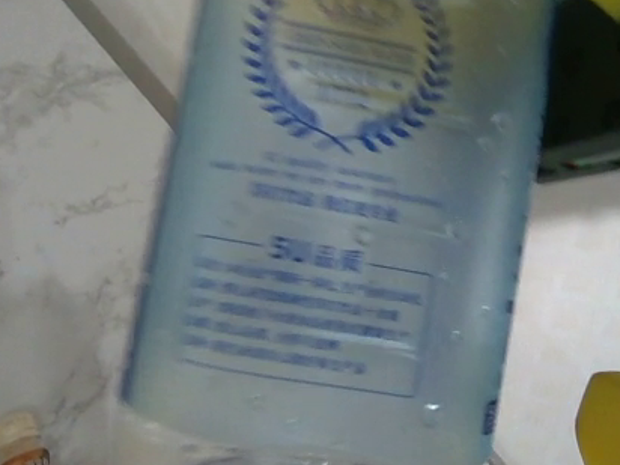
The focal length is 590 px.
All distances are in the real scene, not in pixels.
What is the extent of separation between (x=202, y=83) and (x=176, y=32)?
25.81 inches

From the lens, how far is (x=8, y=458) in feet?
1.232

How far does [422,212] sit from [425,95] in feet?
0.053

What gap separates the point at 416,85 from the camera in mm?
81

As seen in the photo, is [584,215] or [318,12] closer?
[318,12]

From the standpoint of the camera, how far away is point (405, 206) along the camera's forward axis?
3.20 inches

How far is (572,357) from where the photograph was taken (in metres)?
0.646

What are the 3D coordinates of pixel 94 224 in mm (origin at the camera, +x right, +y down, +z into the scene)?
(-202, -7, 539)

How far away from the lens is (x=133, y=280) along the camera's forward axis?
539 mm

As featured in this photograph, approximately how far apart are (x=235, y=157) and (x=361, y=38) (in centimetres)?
2.4

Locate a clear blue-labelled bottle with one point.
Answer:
(339, 158)

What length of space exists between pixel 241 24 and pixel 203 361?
46 millimetres

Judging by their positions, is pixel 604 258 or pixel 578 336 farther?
pixel 578 336

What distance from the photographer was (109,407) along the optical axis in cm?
46.8

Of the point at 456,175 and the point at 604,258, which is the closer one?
the point at 456,175

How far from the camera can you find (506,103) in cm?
8.5

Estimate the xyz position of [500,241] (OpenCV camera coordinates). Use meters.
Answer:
(0.027, 0.001, 0.086)

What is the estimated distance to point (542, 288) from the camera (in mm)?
622
